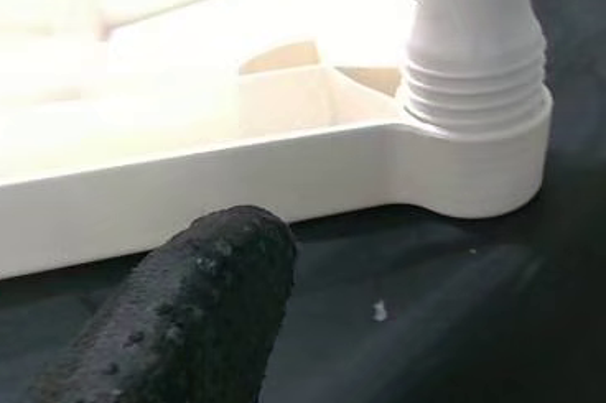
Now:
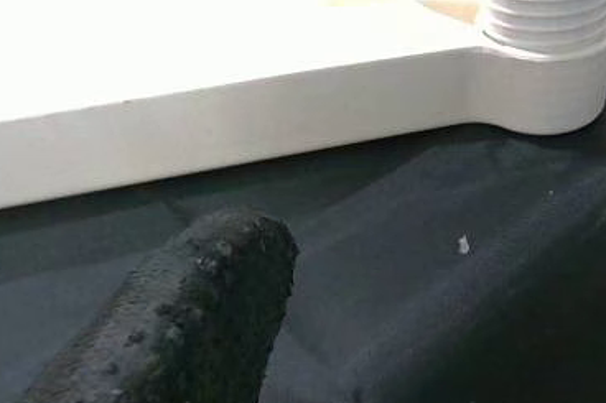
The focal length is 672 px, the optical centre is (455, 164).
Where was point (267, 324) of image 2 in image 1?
on the gripper
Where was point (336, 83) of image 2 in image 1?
[252, 163]
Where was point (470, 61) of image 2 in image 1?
[390, 139]
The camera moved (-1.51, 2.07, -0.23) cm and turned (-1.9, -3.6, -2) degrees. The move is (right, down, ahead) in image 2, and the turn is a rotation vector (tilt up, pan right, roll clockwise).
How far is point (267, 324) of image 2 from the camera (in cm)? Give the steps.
In image 1: it moves with the camera, so can't triangulate
Depth ≈ 8.9 cm
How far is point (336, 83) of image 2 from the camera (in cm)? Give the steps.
In image 1: (252, 163)
Lens distortion: small
With the camera's turn undone = (252, 163) rotated by (1.9, 3.6, 2) degrees = (298, 135)
Parallax in y = 135 − 83 = 52 px
Pixels from centre = 135 − 164 = -29 px
Depth = (focal length × move down − pixels from centre × move ahead) ÷ parallax = (672 × 2.07 − (-29) × (-0.23)) ÷ 52 = (1391.04 − 6.67) ÷ 52 = 1384.37 ÷ 52 = 26.6 cm
